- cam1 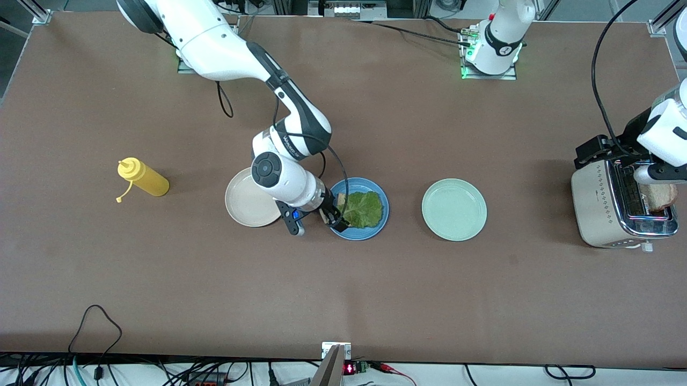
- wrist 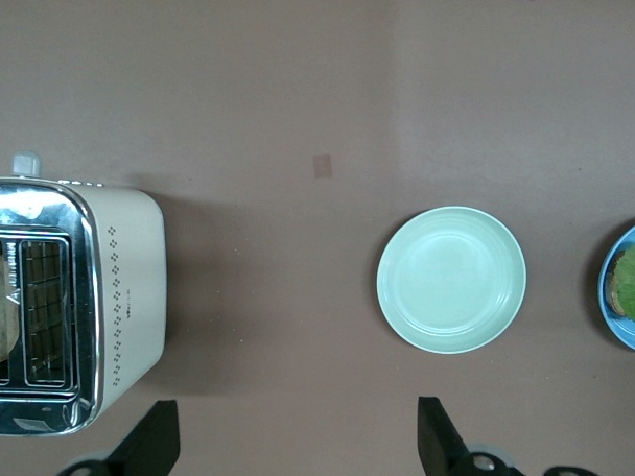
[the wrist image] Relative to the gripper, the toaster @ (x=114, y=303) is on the left.
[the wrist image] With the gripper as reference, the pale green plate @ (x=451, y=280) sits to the right.
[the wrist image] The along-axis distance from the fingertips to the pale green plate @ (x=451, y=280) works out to 388 millimetres.
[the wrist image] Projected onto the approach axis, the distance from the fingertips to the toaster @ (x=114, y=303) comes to 239 millimetres.
